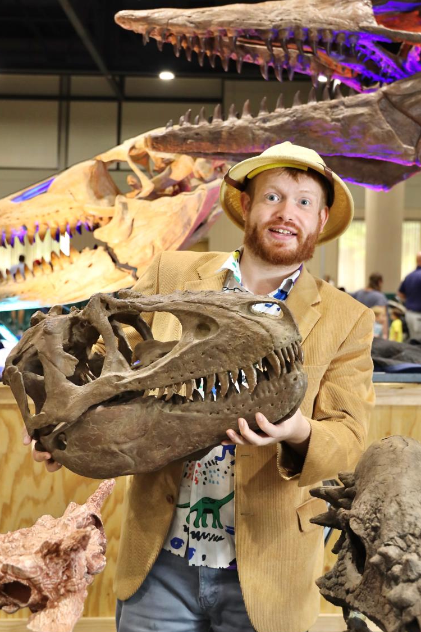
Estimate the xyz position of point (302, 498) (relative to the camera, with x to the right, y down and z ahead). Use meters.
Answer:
(0.26, 0.50, 2.13)

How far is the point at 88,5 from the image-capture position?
12.3 metres

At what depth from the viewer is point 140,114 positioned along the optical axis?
15847mm

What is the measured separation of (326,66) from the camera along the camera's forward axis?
348 centimetres

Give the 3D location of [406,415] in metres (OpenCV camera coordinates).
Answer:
(0.93, 0.47, 3.64)

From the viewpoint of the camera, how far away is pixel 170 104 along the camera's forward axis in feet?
52.1

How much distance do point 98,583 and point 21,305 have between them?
4.79 ft

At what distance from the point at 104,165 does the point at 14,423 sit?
1700 millimetres

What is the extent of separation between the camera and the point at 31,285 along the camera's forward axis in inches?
163

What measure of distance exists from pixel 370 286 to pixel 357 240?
758cm

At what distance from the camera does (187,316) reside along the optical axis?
157cm

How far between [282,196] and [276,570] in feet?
3.25

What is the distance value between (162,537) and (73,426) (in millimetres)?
656

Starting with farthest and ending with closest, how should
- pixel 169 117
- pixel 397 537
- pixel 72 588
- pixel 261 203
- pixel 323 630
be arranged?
pixel 169 117 > pixel 323 630 > pixel 261 203 > pixel 72 588 > pixel 397 537

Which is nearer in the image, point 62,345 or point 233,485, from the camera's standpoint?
point 62,345

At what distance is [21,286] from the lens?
13.6 feet

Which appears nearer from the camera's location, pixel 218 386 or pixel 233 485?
pixel 218 386

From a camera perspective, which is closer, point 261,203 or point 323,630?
point 261,203

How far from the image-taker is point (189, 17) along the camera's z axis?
127 inches

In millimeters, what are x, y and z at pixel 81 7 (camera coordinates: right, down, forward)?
(-1907, -4564, 11480)

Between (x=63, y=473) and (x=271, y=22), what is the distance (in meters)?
2.21

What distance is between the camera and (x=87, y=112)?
52.4 ft

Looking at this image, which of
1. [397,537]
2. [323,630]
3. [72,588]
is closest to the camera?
[397,537]
